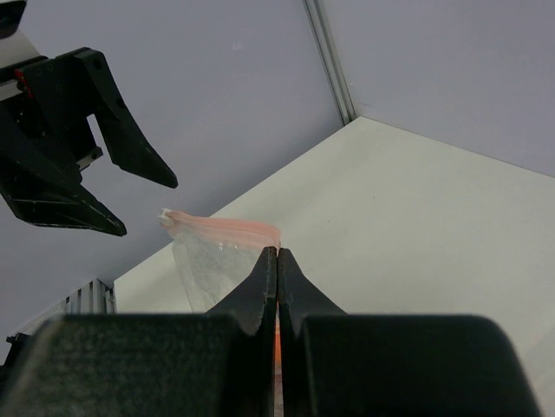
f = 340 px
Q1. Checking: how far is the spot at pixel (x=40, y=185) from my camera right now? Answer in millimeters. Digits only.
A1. 239

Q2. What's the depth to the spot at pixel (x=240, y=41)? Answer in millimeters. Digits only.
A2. 695

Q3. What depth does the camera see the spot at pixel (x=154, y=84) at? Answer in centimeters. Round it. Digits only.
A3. 66

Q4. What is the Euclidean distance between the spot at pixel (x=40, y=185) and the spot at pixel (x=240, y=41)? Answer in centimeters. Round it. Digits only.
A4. 57

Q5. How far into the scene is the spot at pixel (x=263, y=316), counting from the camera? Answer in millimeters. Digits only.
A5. 76

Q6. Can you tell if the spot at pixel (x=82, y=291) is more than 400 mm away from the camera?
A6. yes

